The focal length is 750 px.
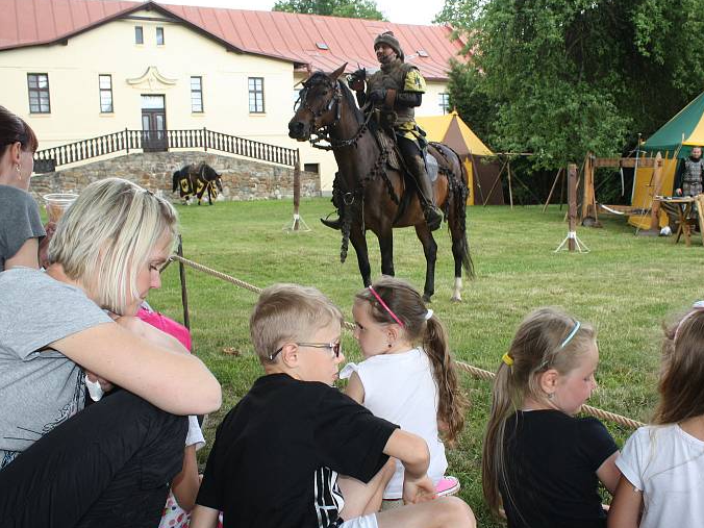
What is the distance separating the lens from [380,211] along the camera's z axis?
8.49 m

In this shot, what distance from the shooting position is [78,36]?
36.6 meters

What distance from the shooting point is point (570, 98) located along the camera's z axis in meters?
20.1

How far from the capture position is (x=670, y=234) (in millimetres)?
17216

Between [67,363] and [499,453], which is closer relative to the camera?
[67,363]

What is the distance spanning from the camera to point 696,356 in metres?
2.43

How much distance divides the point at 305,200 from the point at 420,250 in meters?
18.0

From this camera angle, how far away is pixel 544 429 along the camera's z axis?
271 cm

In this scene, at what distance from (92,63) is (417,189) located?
32543mm

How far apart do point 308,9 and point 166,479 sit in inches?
2621

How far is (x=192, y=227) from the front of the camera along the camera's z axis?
2066 cm

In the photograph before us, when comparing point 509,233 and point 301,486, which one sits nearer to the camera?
point 301,486

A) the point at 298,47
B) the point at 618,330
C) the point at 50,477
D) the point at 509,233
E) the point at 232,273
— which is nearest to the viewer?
the point at 50,477

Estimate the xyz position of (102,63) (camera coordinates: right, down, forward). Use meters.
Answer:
(-12.26, -9.88, 37.23)

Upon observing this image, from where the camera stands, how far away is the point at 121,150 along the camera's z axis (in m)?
34.8

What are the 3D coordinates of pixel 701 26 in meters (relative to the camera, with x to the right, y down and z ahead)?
(9.22, -6.27, 19.70)

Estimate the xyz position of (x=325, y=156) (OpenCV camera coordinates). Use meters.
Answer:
(-1.40, -5.68, 39.83)

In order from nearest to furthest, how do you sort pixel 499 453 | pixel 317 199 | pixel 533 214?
pixel 499 453
pixel 533 214
pixel 317 199

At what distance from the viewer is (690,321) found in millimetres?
2497

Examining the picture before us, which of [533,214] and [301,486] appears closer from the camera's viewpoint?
[301,486]

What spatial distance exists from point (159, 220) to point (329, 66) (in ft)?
136

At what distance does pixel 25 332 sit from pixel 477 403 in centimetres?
342

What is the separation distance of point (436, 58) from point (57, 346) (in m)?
46.3
